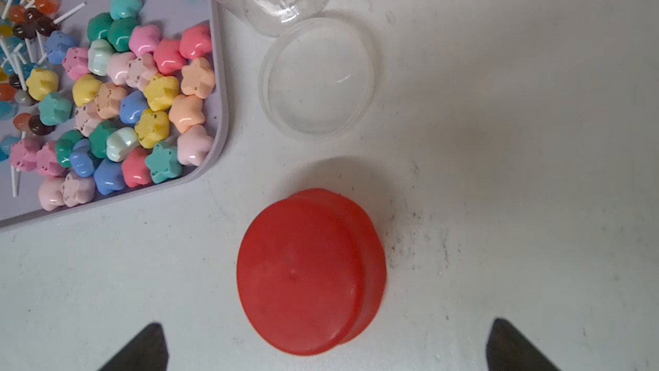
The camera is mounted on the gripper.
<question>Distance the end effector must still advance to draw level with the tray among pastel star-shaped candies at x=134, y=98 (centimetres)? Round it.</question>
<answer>The forward distance from the fingertips along the approach axis to the tray among pastel star-shaped candies at x=134, y=98 is 16 centimetres.</answer>
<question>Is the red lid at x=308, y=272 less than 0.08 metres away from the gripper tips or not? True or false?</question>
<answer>True.</answer>
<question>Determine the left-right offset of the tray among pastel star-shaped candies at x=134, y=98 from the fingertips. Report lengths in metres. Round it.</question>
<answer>The lateral offset of the tray among pastel star-shaped candies at x=134, y=98 from the gripper fingertips is 0.12 metres to the left.</answer>
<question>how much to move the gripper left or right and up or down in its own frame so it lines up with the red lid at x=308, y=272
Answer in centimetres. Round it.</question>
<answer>The sideways and vertical offset from the gripper's axis to the red lid at x=308, y=272 is 1 centimetre to the left and 3 centimetres down.</answer>
